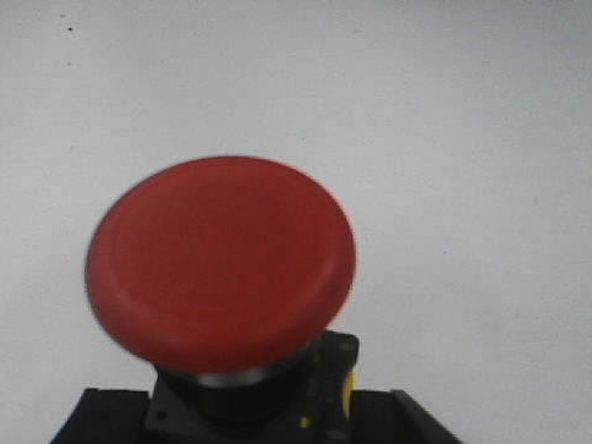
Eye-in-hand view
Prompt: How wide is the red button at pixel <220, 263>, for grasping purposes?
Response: roughly 36 mm

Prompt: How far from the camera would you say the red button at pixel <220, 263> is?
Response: roughly 81 mm

